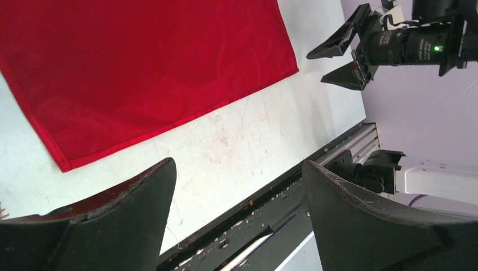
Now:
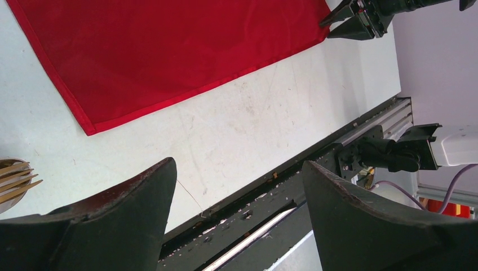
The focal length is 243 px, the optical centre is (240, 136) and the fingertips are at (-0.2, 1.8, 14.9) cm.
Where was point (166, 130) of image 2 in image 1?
[142, 163]
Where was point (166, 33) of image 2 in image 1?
[142, 73]
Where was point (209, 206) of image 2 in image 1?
[186, 236]
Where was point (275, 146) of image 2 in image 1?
[249, 174]
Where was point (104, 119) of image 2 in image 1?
[80, 156]
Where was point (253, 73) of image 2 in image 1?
[226, 106]
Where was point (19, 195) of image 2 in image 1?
out of view
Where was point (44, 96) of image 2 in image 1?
[20, 136]
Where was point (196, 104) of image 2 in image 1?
[171, 138]
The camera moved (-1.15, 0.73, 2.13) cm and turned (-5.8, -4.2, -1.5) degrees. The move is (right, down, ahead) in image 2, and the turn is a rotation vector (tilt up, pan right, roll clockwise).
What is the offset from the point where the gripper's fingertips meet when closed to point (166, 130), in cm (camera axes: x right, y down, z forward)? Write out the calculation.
Match in image 1: (142, 163)
Lens distortion: small
With the camera's turn undone = (142, 163) rotated by (5.8, 4.2, 1.5) degrees = (162, 136)
Parallax in y = 136 - 130 = 6 px, too small to triangulate
Depth by eye ≈ 29.4 cm
Right of the camera = (x - centre x) × depth / focal length = (166 - 240) × 29.4 / 243 = -9.0 cm
Down from the camera = (y - centre y) × depth / focal length = (130 - 136) × 29.4 / 243 = -0.7 cm
From the fingertips = (right, down, depth) - fingertips = (-9.0, -0.7, 29.4) - (-0.2, 1.8, 14.9) = (-8.8, -2.5, 14.5) cm
Is that point where the fingertips would close? no
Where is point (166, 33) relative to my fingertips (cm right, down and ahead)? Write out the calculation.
Match in image 1: (142, 73)
Lens distortion: small
With the camera's turn undone = (142, 73) rotated by (5.8, 4.2, 1.5) degrees = (161, 46)
Parallax in y = 46 - 33 = 13 px
Pixels from centre = 46 - 136 = -90 px
Depth = (focal length × move down - pixels from centre × move ahead) / parallax = (243 × 0.73 - (-90) × 2.13) / 13 = (177.39 - (-191.7)) / 13 = 369.09 / 13 = 28.4 cm
Right of the camera ≈ -8.8 cm
Down from the camera ≈ -12.2 cm
From the fingertips = (right, down, depth) - fingertips = (-8.8, -12.2, 28.4) - (-0.2, 1.8, 14.9) = (-8.6, -14.0, 13.5) cm
Is that point where the fingertips would close? no
